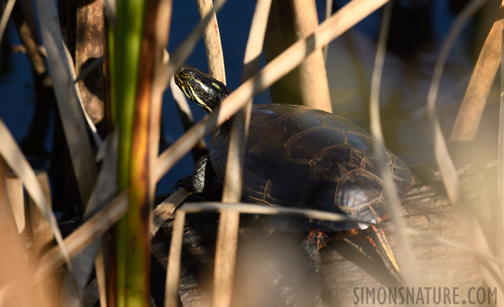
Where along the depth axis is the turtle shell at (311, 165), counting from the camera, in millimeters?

approximately 289 millimeters

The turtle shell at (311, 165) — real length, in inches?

approximately 5.5 inches

